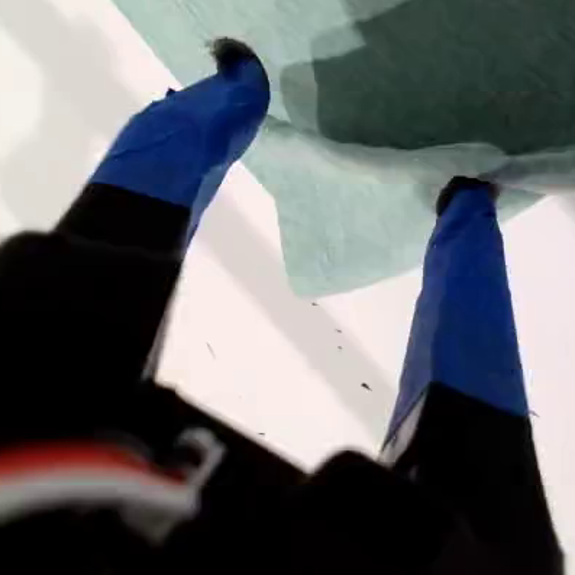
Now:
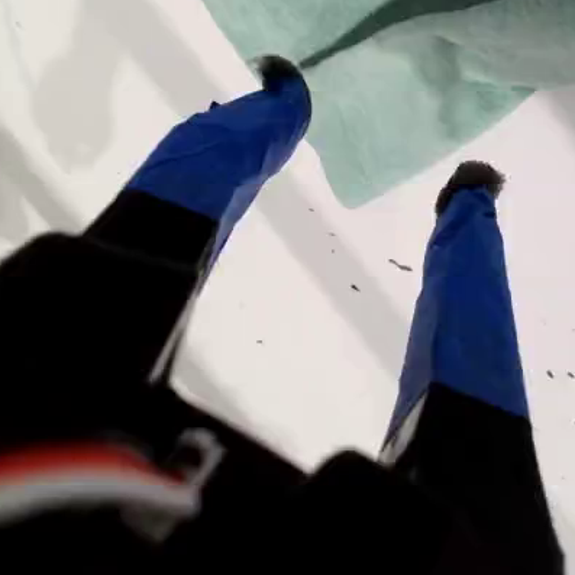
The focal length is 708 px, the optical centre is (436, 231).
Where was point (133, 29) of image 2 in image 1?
[107, 117]
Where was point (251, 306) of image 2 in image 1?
[253, 399]
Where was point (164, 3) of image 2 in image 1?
[139, 91]
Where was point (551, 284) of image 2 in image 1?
out of view
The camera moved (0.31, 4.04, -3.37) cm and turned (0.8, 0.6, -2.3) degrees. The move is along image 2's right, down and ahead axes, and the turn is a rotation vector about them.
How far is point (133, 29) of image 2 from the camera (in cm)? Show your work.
Same point in image 1: (107, 117)
Lens distortion: small
Corrected for the turn = (107, 117) rotated by (-0.8, -0.6, 2.3) degrees = (103, 113)
Disparity in y = 113 - 29 = 84 px
Pixels from centre = 113 - 231 = -118 px
Depth = (focal length · move down - pixels from centre · move ahead) / disparity = (708 · 4.04 - (-118) · (-3.37)) / 84 = (2860.32 - 397.66) / 84 = 2462.66 / 84 = 29.3 cm
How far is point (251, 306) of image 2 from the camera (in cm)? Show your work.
Same point in image 1: (253, 399)
Lens distortion: small
Corrected for the turn = (253, 399) rotated by (-0.8, -0.6, 2.3) degrees = (238, 402)
Disparity in y = 402 - 306 = 96 px
Pixels from centre = 402 - 231 = 171 px
Depth = (focal length · move down - pixels from centre · move ahead) / disparity = (708 · 4.04 - 171 · (-3.37)) / 96 = (2860.32 - (-576.27)) / 96 = 3436.59 / 96 = 35.8 cm
